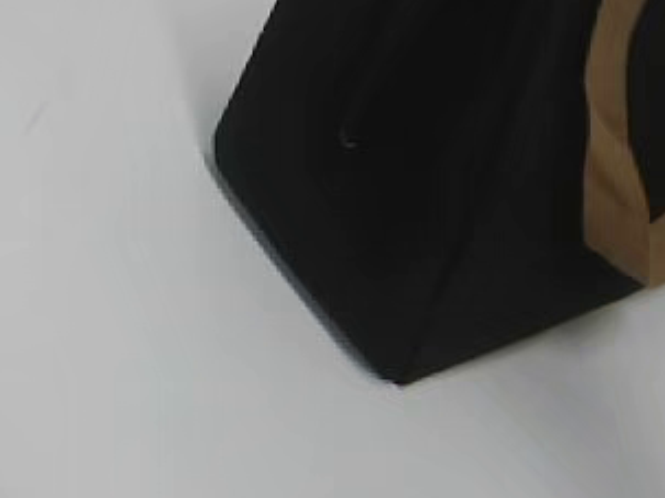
The depth of point (547, 314) is 42.2 centimeters.
The distance from the camera to point (576, 395) is 43.2 centimeters.
The real-world distance between point (576, 395) and point (178, 295) is approximately 16.0 centimeters.
Comparing point (486, 14) with point (536, 281), the nearer to the camera is point (486, 14).
